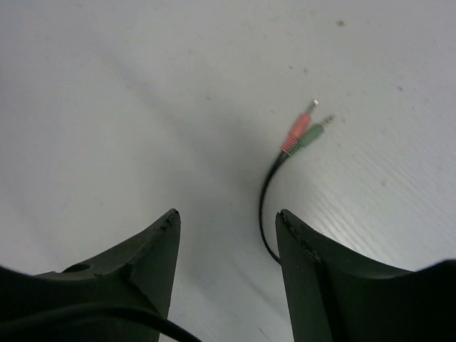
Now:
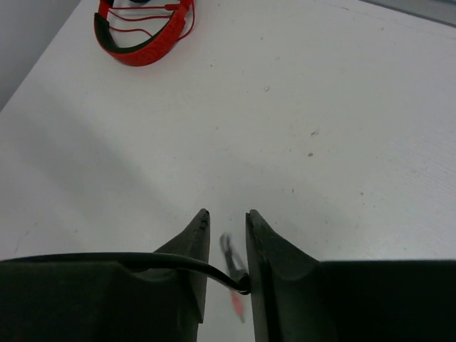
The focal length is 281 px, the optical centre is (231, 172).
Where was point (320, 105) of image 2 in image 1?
out of view
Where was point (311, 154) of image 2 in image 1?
[341, 23]
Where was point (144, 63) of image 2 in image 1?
out of view
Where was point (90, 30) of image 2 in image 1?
out of view
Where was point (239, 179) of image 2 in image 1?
[231, 43]
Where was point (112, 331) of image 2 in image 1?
on the gripper
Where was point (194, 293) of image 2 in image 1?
on the gripper
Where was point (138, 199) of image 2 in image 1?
[76, 53]
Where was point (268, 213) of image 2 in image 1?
[266, 96]
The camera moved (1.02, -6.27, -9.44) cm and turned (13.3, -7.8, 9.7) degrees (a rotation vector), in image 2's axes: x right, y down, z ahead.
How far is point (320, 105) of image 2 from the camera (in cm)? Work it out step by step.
Same point in image 1: out of view, so can't triangulate
Estimated depth ≈ 34.2 cm
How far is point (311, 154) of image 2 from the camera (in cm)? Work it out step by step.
Same point in image 1: (341, 23)
Lens distortion: small
Without the rotation = (341, 23) rotated by (-13.3, 7.8, -9.7) degrees = (353, 75)
Disparity in y = 75 - 154 = -79 px
Pixels from centre = 75 - 172 = -97 px
Depth = (focal length × move down - pixels from centre × move ahead) / disparity = (281 × (-6.27) - (-97) × (-9.44)) / (-79) = (-1761.87 - 915.68) / (-79) = -2677.55 / (-79) = 33.9 cm
